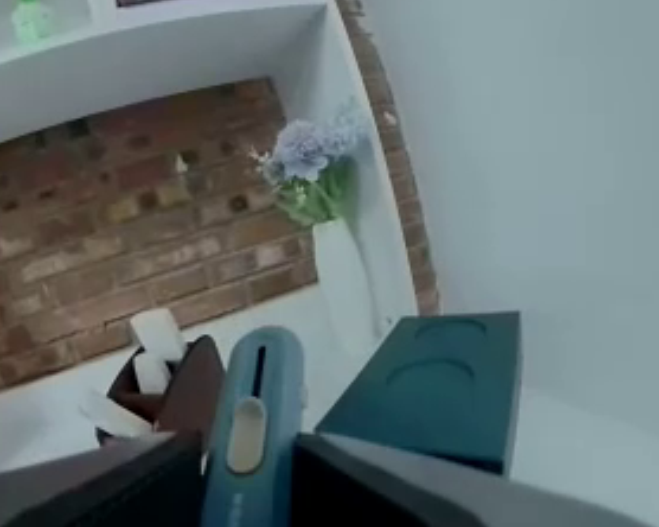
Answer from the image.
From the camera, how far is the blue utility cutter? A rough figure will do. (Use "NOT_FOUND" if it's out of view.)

9 cm.

